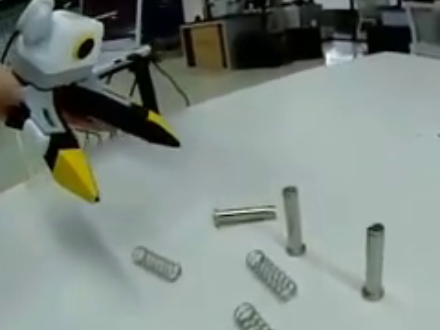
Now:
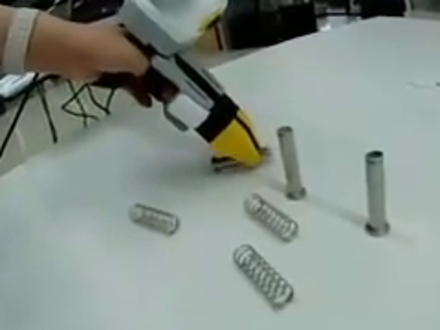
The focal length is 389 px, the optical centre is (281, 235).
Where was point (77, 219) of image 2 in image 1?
[80, 253]
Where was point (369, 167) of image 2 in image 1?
[369, 239]
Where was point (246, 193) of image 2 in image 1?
[248, 247]
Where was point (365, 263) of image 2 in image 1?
[360, 327]
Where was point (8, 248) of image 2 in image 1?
[9, 274]
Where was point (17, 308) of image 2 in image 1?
out of view
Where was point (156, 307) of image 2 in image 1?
out of view
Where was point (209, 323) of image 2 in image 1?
out of view
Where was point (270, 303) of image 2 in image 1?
out of view
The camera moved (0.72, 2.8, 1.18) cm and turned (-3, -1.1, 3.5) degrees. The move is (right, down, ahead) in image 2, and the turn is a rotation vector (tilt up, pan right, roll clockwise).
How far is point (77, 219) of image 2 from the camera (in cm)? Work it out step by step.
Match in image 1: (80, 253)
Lens distortion: too large to triangulate
Estimated depth ≈ 35.7 cm
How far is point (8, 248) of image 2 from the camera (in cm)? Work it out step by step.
Match in image 1: (9, 274)
Lens distortion: too large to triangulate
Estimated depth ≈ 34.3 cm
